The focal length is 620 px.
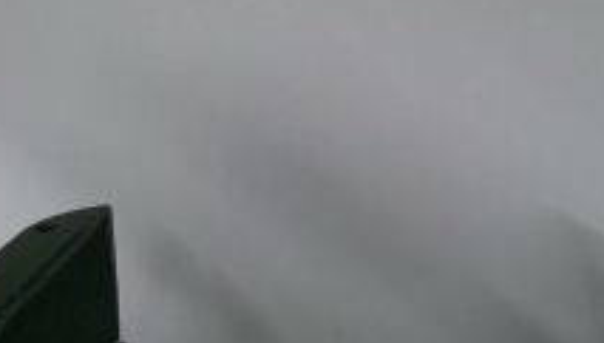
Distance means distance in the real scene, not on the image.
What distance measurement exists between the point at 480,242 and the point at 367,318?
0.031 m

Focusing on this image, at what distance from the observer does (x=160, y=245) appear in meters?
0.143

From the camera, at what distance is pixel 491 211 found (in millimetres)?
139

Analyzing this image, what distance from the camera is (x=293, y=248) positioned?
0.140m

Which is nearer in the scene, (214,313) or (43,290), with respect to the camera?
(43,290)

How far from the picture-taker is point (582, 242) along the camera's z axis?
134 millimetres

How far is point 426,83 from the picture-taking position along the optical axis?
0.507 feet

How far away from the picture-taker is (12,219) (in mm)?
149

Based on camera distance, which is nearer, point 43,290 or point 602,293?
point 43,290

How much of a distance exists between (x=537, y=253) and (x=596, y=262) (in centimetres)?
1.3

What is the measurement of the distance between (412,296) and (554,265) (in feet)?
0.104

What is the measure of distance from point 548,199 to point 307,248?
0.056m

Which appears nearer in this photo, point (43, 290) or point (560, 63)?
point (43, 290)

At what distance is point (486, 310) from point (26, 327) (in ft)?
0.310

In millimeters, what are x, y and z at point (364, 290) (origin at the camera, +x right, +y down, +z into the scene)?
(14, 26, 134)

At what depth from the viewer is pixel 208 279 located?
0.139m

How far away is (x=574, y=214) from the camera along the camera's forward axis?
0.137 meters

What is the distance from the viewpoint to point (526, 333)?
12.8 centimetres

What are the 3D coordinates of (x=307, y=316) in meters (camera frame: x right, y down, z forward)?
(0.001, 0.031, 0.133)

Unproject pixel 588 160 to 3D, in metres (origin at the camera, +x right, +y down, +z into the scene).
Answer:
(0.066, -0.003, 0.142)

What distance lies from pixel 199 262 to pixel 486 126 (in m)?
0.075
